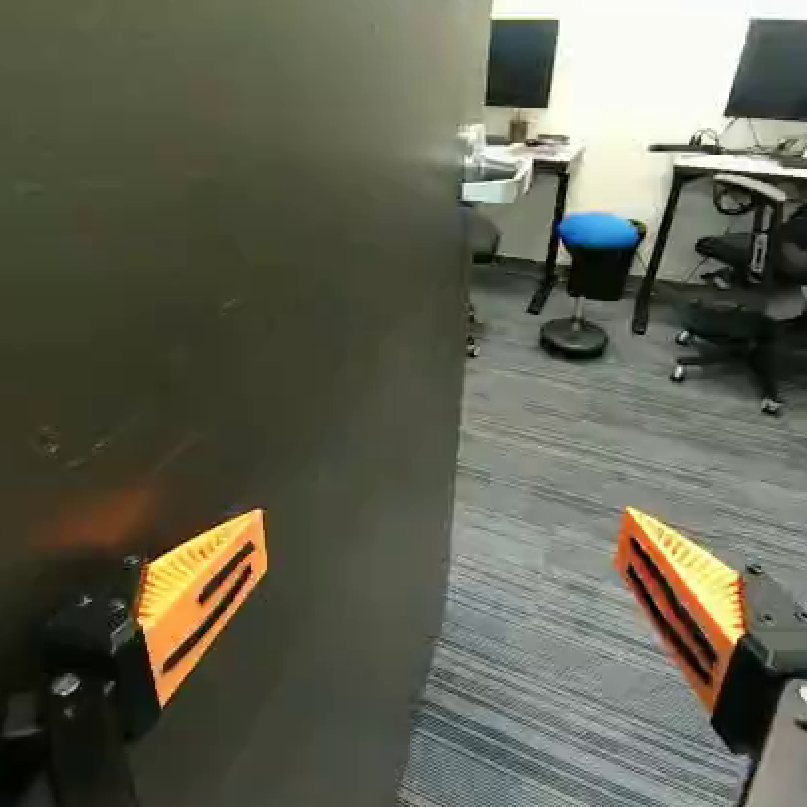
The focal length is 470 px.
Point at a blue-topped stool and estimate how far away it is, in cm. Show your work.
Pixel: (598, 240)
Edge pixels: (559, 353), (607, 214)
Size in the image = sqrt((607 - 559)^2 + (353 - 214)^2) = 147 px
Physical size: about 61.0 cm
Distance from the camera = focal length * physical size / size in the image = 470 * 61.0 / 147 = 195.0 cm
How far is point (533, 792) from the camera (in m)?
0.882
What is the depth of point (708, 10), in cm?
217.3
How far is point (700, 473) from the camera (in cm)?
160.6
